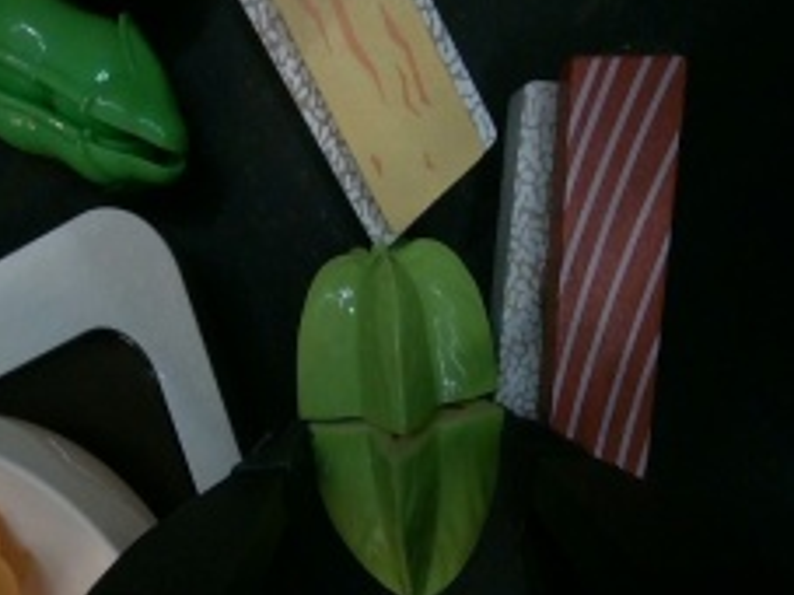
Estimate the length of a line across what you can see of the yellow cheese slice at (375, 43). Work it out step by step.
Real span ≈ 3.5 cm
Edge pixels: (292, 90), (436, 11)
Span in the image = √((436 - 292)² + (90 - 11)²) = 164 px
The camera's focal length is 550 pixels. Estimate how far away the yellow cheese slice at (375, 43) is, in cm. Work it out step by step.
Depth = focal length × real span / span in the image = 550 × 3.5 / 164 = 11.7 cm
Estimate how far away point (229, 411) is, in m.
0.139
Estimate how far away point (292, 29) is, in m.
0.123
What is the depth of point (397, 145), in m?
0.125
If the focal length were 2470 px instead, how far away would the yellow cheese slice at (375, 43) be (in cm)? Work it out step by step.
Depth = focal length × real span / span in the image = 2470 × 3.5 / 164 = 52.7 cm
